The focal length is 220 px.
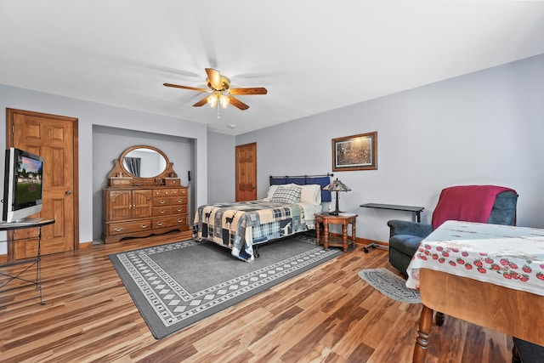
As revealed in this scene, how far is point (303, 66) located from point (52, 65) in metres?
3.00

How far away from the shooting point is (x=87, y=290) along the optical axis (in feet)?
7.32

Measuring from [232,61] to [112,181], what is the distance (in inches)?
138

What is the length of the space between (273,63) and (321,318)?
2.66 m

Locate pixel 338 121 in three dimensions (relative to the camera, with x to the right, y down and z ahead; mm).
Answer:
(1267, -1146, 4160)

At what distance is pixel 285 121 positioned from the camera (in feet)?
16.5

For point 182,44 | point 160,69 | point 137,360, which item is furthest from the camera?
point 160,69

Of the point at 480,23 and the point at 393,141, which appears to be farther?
the point at 393,141

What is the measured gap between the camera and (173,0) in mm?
1672

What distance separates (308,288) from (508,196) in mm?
2218

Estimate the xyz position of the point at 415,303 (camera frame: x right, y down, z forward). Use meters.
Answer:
(1.29, 1.10, 1.98)

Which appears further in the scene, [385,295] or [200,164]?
[200,164]

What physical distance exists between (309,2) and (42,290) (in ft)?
12.0

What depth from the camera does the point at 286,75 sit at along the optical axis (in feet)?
9.45

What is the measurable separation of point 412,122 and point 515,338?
2.92m

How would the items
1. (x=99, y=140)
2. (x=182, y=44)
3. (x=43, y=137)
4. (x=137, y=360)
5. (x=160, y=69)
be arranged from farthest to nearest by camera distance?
(x=99, y=140)
(x=43, y=137)
(x=160, y=69)
(x=182, y=44)
(x=137, y=360)

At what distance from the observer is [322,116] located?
173 inches

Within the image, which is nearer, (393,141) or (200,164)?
(393,141)

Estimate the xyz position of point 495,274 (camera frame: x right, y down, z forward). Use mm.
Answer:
(970, 401, 949)

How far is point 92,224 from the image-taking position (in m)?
3.84

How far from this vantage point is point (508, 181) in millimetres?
2584

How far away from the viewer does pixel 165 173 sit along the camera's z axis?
5082 mm

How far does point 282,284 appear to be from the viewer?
2365 mm
